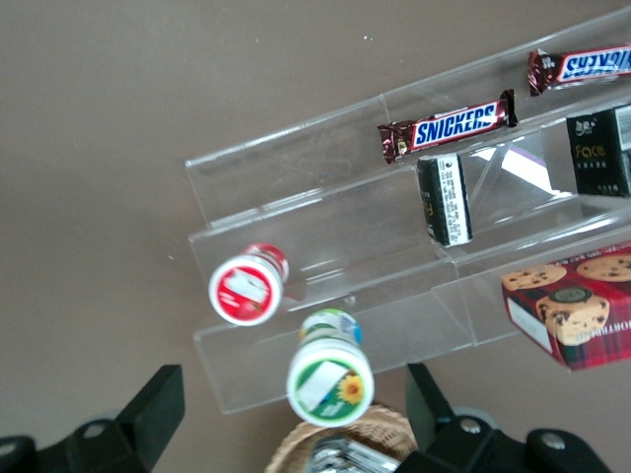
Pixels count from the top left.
To point right at the green gum @ 330,378, I need to shift 1.6 cm to the right and 4.7 cm down.
Measured along the approach axis, the fingertips are short of the green gum @ 330,378 by 7.9 cm.
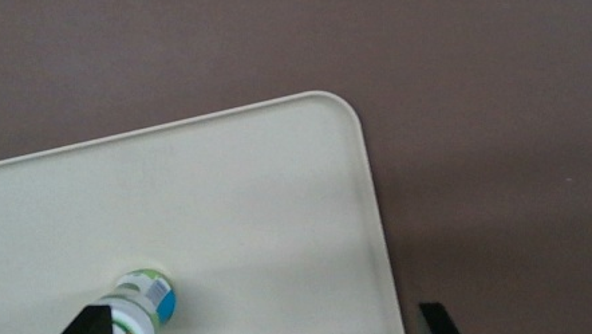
Measured along the approach axis, the fingertips are short of the tray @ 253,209 by 24.7 cm.
